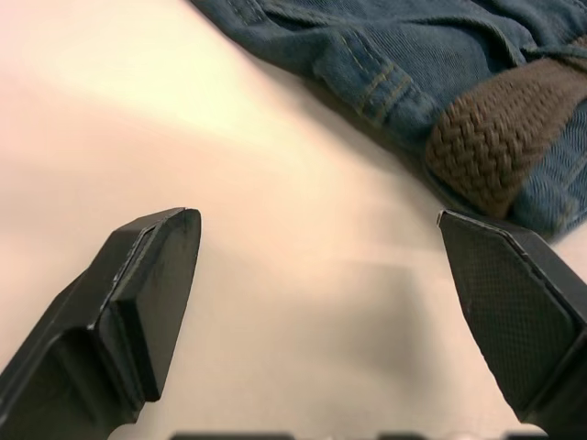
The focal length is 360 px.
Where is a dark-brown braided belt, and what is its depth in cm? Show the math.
Position in the image: (495, 127)
Edge pixels: (469, 90), (550, 146)
Size in the image = sqrt((550 - 469)^2 + (146 - 90)^2) = 98 px
Real size ≈ 3.2 cm
Depth = focal length * real size / size in the image = 360 * 3.2 / 98 = 11.8 cm
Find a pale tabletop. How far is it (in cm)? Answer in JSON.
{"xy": [274, 247], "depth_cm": 11.2}
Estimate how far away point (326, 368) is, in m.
0.10
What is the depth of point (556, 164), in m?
0.12
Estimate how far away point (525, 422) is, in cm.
6.7
